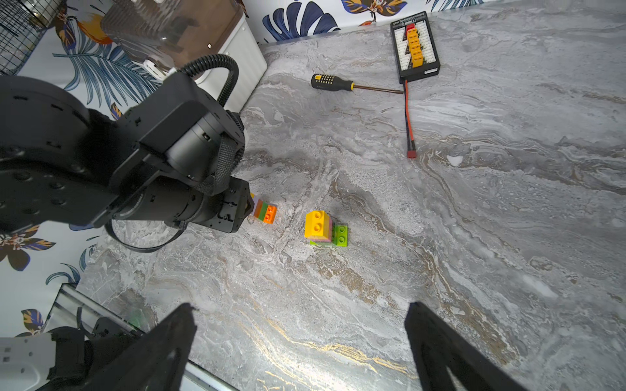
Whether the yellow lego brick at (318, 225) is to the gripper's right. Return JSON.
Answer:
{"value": true}
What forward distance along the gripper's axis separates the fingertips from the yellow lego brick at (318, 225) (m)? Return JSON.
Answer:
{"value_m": 0.176}
